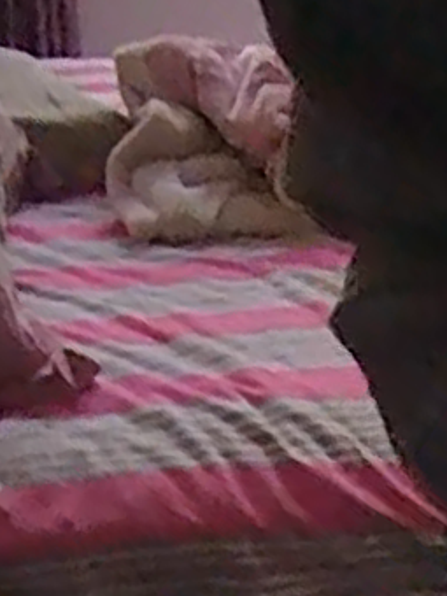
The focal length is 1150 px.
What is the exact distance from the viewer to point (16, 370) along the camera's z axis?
1.070 m

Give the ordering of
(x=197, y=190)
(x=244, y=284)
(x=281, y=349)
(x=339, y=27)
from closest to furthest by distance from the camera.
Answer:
(x=339, y=27)
(x=281, y=349)
(x=244, y=284)
(x=197, y=190)

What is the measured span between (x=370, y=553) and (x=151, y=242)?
55.7 cm

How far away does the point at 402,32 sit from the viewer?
359 millimetres

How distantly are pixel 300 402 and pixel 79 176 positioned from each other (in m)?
0.694

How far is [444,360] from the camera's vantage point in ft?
1.247

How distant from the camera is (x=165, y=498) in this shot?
0.912m

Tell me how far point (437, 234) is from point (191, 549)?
56.4 cm

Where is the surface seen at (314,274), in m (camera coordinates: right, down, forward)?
(0.099, -0.025, 1.275)

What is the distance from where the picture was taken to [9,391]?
1.031 metres

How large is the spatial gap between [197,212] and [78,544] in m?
0.653

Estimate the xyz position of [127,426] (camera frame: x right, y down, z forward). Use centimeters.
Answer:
(-8.4, 11.2, 99.6)

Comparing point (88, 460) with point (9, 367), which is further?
point (9, 367)

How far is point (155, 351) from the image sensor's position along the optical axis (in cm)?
113.0

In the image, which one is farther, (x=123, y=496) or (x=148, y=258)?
(x=148, y=258)

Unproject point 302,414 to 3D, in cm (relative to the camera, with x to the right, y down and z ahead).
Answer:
(6.9, 10.2, 100.4)

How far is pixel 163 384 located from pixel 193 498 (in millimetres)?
161

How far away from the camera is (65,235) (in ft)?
4.557

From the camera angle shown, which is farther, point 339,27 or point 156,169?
point 156,169

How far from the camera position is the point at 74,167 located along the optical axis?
5.211 feet

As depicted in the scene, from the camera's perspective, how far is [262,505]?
0.925 meters

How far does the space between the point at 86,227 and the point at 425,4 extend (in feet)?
3.570

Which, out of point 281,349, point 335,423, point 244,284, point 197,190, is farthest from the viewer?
point 197,190
